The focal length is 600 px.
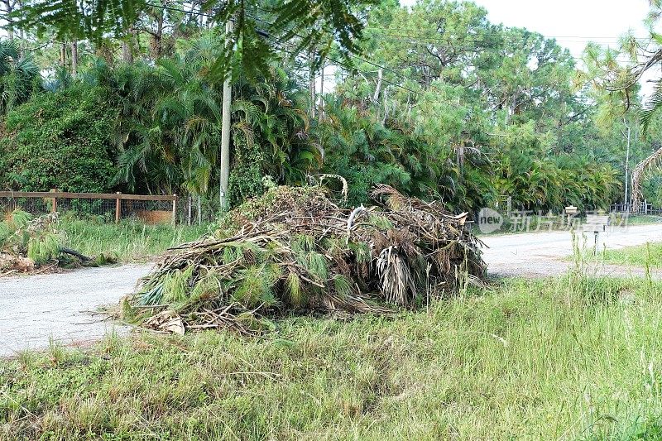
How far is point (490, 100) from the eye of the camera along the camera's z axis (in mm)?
44031

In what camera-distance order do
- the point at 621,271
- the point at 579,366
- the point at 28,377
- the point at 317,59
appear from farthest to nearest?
the point at 621,271
the point at 579,366
the point at 28,377
the point at 317,59

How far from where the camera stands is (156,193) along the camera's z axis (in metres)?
17.8

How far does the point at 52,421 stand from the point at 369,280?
14.7ft

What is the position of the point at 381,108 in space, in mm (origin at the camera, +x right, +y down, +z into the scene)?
(2136, -4767, 25797)

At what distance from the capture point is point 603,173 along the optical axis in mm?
38625

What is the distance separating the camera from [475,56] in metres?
37.7

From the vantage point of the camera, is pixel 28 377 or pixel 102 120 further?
pixel 102 120

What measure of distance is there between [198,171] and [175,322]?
11.2 meters

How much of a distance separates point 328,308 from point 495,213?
21.7 m

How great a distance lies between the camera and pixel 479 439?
3.75 meters

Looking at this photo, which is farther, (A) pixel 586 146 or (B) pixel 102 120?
(A) pixel 586 146

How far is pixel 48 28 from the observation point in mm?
1698

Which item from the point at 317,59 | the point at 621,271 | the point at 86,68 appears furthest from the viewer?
the point at 86,68

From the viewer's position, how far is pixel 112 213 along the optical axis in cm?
1491

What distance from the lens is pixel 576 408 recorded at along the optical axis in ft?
12.2

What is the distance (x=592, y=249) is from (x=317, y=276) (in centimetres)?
452

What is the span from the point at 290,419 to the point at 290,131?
46.8ft

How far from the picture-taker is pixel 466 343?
227 inches

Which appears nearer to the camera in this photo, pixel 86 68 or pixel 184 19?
pixel 184 19

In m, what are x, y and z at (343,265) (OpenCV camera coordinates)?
(0.15, 0.53, 7.14)

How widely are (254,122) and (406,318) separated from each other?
10.8 metres

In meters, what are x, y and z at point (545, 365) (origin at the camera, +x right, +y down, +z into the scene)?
(1.82, 1.23, 5.12)
